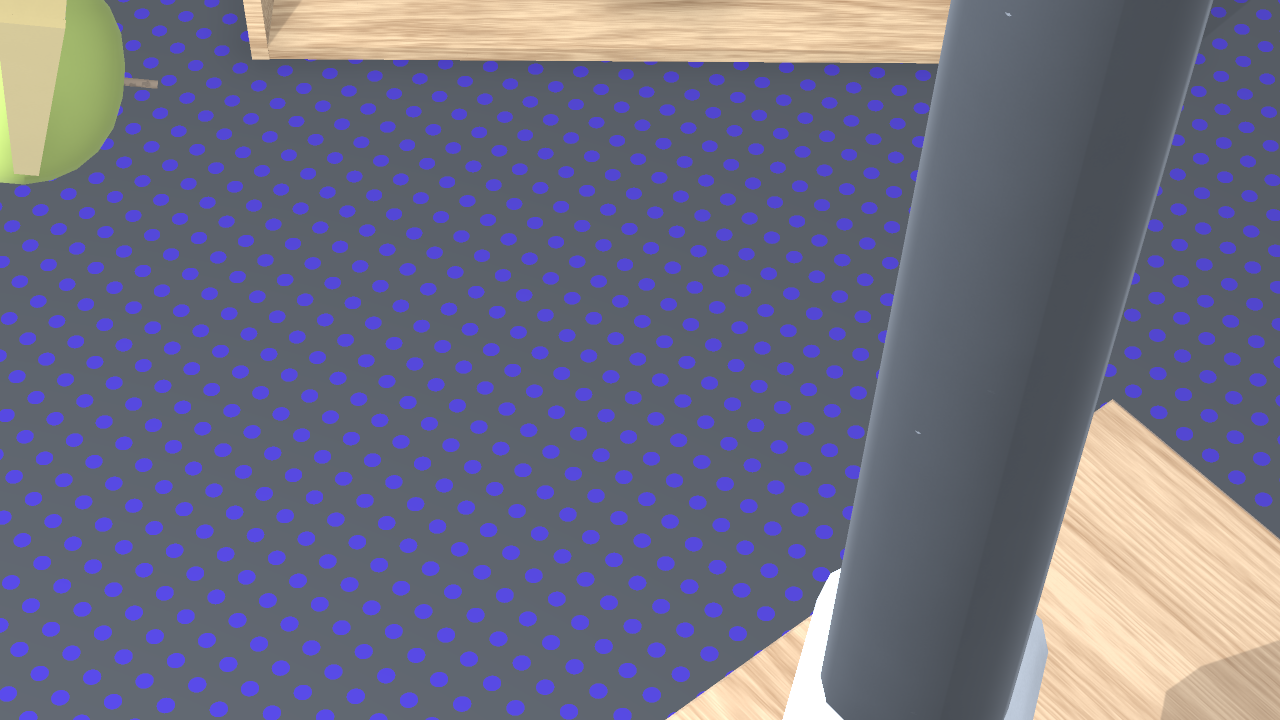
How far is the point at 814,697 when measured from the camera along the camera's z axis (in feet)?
3.43

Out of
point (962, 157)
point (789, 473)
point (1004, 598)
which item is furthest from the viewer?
point (789, 473)

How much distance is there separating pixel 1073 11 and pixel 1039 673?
0.39 m

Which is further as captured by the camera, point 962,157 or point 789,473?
point 789,473

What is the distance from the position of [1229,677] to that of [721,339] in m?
0.93

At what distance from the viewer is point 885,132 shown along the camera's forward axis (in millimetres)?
2235

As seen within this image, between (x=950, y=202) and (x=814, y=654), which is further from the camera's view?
(x=814, y=654)

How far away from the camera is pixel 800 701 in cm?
105.1

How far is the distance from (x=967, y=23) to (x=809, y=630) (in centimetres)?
36.6

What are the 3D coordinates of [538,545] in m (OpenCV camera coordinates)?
(-0.067, 0.122, 2.004)

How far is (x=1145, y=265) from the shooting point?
2151 millimetres

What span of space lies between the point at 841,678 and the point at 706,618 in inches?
37.49

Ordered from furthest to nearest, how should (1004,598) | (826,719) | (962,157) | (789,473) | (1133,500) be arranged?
(789,473) → (1133,500) → (826,719) → (1004,598) → (962,157)

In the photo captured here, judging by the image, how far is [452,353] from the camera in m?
2.11

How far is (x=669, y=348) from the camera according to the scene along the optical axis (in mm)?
2108

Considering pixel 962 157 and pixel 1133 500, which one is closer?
pixel 962 157

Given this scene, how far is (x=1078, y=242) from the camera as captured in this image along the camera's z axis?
811 millimetres

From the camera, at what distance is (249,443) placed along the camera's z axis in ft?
6.76

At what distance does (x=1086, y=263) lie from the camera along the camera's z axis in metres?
0.82

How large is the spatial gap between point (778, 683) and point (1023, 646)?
0.23 meters

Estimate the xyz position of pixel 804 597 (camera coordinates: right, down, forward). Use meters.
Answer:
(0.107, 0.154, 1.975)

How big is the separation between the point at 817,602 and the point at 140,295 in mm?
1133

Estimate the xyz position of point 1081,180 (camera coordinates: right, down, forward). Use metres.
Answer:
(0.115, -0.047, 0.789)
